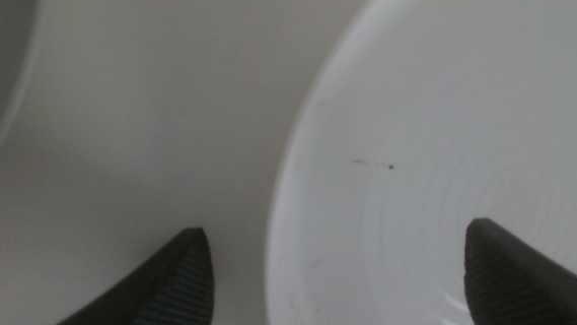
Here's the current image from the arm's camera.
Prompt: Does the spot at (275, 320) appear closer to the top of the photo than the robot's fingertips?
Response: no

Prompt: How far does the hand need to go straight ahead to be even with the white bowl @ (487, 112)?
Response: about 41 millimeters

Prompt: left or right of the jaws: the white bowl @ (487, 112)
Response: right

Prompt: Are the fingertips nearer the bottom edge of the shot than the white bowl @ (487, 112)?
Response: yes

